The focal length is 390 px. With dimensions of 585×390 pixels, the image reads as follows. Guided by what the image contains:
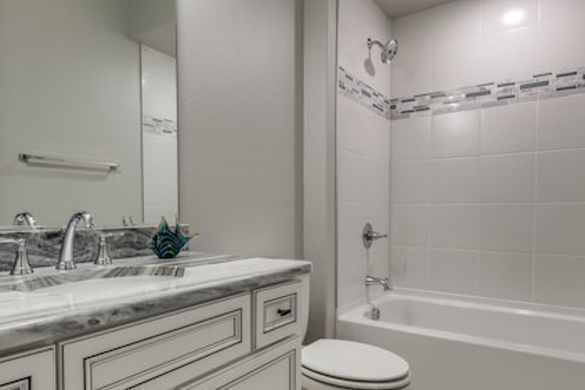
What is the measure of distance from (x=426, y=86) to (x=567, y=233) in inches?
44.6

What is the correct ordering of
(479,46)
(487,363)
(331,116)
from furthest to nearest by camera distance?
(479,46)
(331,116)
(487,363)

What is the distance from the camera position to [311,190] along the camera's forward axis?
1.92 meters

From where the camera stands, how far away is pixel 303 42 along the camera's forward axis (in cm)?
198

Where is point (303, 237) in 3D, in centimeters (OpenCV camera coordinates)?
(5, 21, 195)

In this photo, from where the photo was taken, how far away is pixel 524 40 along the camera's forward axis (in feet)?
7.13

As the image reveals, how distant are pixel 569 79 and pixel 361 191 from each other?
1.20m

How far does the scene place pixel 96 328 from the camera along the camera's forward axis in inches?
23.6

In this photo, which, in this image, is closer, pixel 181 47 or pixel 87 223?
pixel 87 223

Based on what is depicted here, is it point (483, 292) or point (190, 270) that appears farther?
point (483, 292)

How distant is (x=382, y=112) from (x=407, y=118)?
175mm

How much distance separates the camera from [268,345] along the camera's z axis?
38.2 inches

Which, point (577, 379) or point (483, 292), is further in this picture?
point (483, 292)

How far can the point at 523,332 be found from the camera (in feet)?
6.65

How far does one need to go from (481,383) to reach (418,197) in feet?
3.77

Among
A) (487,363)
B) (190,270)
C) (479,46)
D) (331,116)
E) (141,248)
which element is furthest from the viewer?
(479,46)

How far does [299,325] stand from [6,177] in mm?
841

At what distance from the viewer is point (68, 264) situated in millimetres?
1005

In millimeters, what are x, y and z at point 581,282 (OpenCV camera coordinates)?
(1472, 449, 1999)

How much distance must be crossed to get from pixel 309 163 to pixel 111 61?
100 centimetres

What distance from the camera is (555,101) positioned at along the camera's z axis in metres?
2.08

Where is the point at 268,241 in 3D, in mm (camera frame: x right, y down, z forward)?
(-105, 208, 1744)

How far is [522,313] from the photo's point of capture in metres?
2.04
